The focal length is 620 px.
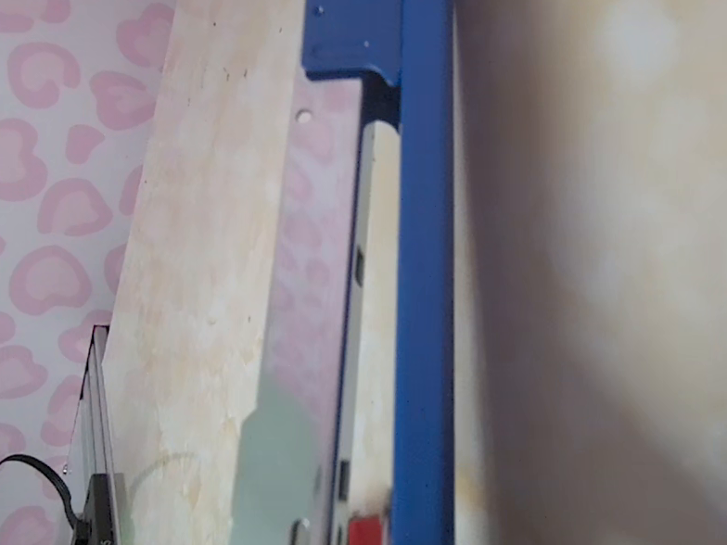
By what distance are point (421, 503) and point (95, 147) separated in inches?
24.67

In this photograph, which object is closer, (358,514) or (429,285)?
(429,285)

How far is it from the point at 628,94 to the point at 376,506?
0.346 ft

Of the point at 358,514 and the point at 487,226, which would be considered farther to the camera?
the point at 358,514

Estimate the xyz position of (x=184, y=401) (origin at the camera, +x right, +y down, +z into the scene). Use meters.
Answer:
(-0.089, 0.061, 0.328)

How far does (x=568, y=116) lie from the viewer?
111mm

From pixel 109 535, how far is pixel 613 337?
1.390ft

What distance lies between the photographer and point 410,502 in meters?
0.088

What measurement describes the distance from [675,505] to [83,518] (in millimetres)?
498

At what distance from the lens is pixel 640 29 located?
0.326 ft

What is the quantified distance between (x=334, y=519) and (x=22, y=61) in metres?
0.617

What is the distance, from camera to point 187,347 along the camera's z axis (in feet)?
1.112

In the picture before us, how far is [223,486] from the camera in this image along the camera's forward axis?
0.844 feet

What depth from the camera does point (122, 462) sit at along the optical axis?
1.473 ft

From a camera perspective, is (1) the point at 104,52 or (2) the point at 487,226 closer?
(2) the point at 487,226

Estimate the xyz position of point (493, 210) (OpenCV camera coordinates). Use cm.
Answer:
(2.7, -1.2, 12.7)

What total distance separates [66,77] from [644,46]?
0.614 metres

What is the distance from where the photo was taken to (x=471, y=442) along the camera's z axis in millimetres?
126

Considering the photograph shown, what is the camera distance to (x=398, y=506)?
8.8cm

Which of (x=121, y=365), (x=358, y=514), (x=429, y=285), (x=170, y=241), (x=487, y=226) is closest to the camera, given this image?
(x=429, y=285)

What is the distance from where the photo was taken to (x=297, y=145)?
0.112m

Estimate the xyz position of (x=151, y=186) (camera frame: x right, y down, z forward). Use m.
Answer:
(-0.166, -0.065, 0.506)

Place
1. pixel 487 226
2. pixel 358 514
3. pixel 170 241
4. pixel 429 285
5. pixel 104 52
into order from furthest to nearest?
pixel 104 52, pixel 170 241, pixel 358 514, pixel 487 226, pixel 429 285
